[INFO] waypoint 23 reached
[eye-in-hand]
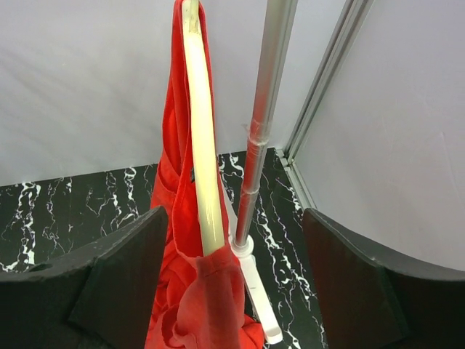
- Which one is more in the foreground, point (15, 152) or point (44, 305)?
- Point (44, 305).
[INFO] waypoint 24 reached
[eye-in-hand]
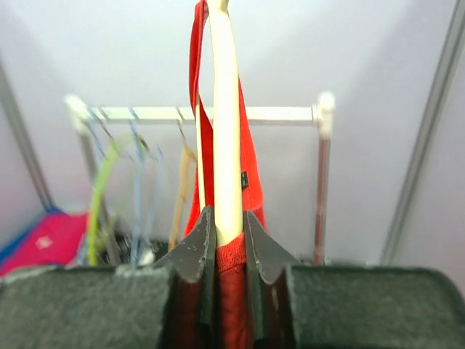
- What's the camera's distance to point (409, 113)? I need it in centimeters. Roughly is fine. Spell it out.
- Sixty-eight centimetres.
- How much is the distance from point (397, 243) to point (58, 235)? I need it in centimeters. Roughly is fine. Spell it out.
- One hundred one centimetres.
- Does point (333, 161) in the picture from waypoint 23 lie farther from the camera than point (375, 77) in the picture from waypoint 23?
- Yes.
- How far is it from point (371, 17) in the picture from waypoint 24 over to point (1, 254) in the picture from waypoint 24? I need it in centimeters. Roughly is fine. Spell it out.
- One hundred sixteen centimetres.
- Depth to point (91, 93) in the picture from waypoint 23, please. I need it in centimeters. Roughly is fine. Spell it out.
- Forty-nine centimetres.
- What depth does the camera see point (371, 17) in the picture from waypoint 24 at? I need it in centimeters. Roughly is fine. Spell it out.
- Sixty centimetres.
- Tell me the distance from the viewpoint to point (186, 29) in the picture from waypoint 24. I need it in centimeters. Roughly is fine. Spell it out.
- Sixty-nine centimetres.
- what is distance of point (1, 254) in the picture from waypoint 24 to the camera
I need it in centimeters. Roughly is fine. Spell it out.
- Eighty-three centimetres.
